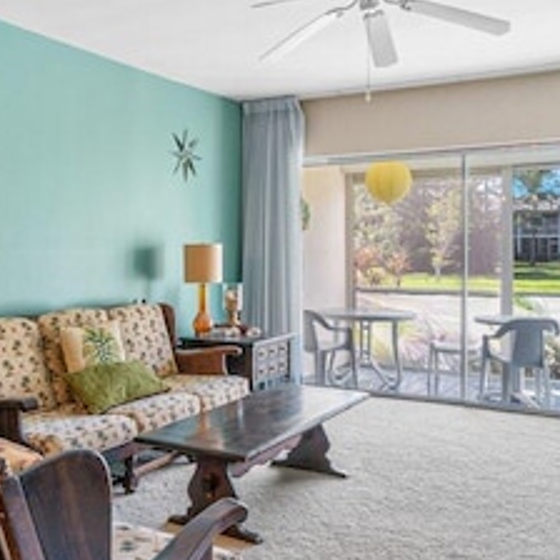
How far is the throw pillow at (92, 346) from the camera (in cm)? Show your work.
Edges: (60, 348), (124, 349)
Real span ≈ 36.8 cm
Apparent span = √((124 − 60)² + (349 − 348)²) = 64 px
Focal length ≈ 710 px
Depth = focal length × real span / apparent span = 710 × 36.8 / 64 = 408.2 cm
